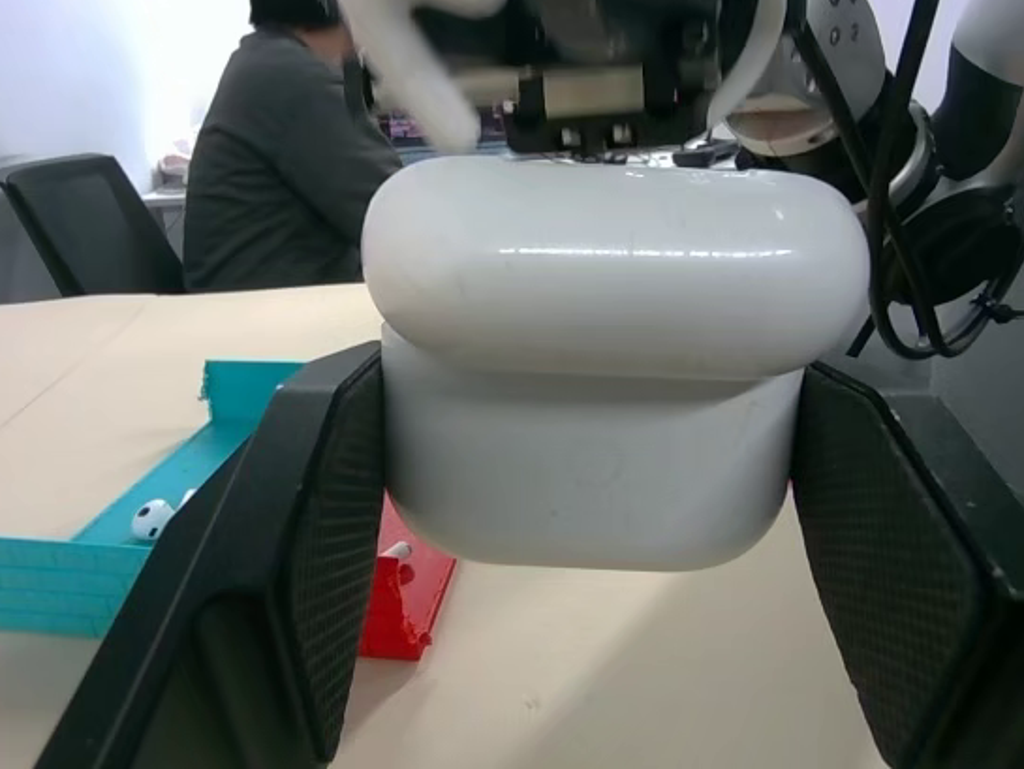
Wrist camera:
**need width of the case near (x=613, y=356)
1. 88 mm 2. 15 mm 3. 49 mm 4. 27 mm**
3. 49 mm

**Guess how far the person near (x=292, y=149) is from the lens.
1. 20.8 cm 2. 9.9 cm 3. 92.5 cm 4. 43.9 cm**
3. 92.5 cm

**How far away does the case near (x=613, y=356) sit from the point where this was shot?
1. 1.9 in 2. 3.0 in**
2. 3.0 in

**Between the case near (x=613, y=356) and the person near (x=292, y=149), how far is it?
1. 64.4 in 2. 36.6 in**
2. 36.6 in

